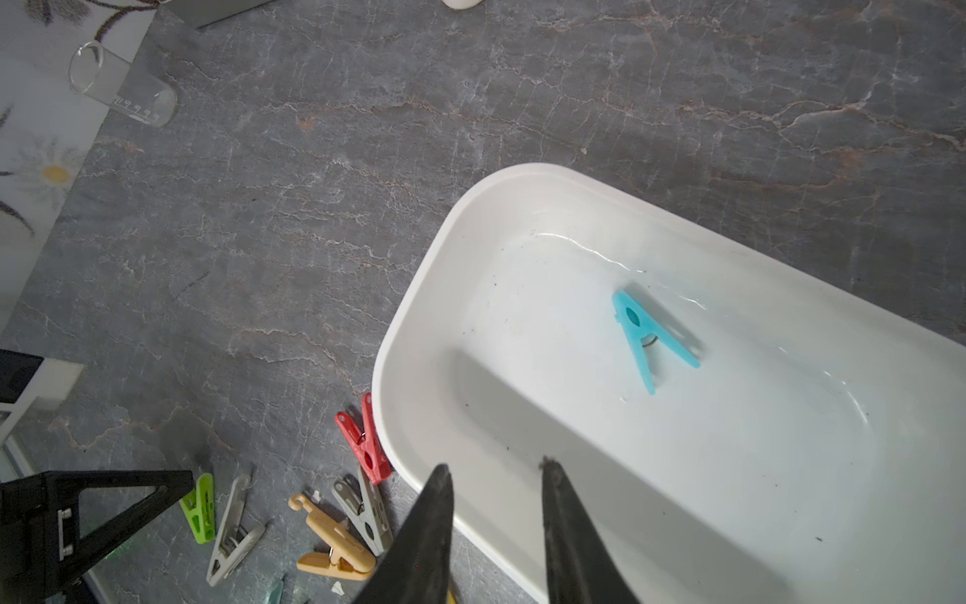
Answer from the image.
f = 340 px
Prompt: Should a centred tool travel towards or away from the left side of the frame to grab the light blue clothespin near [648, 333]?
Response: away from

Prompt: Which gripper side, right or left, should face the light blue clothespin near [648, 333] for a sideways push, as the camera sees it?
Response: right

